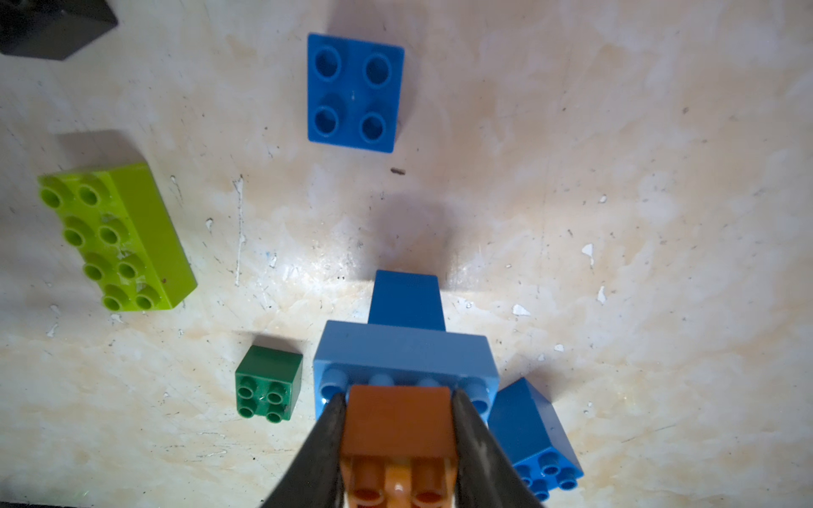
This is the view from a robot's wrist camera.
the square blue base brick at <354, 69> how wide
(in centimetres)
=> approximately 3.1 cm
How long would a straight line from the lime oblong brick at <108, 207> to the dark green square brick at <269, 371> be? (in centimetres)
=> approximately 10.3 cm
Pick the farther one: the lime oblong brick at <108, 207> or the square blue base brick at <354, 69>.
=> the lime oblong brick
